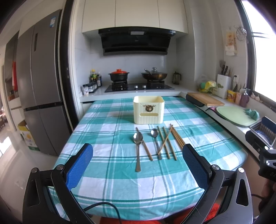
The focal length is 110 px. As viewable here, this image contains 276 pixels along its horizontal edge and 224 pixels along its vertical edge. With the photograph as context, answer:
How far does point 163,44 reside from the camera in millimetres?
1172

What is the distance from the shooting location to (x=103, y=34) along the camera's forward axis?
903 mm

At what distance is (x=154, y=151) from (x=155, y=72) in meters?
1.00

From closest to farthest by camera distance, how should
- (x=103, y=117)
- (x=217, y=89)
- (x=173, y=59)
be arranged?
(x=103, y=117)
(x=217, y=89)
(x=173, y=59)

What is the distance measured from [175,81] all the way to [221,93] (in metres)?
0.72

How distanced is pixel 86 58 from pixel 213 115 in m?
1.40

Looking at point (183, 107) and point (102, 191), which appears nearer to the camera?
point (102, 191)

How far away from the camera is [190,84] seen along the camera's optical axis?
1.16 meters

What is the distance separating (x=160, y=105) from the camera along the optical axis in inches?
21.01

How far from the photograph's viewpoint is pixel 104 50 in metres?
1.17

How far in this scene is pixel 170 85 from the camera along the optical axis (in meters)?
1.31

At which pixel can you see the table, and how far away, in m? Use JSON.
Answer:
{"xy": [103, 198], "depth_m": 0.214}

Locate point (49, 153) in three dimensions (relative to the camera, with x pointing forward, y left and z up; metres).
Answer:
(1.123, 1.336, -0.596)

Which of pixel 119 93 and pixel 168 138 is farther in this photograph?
pixel 119 93

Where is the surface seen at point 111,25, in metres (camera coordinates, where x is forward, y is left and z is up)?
(0.825, 0.276, 0.958)

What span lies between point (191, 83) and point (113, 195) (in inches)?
51.84

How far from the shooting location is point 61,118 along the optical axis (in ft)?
3.04

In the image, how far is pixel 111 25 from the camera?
82.8 cm
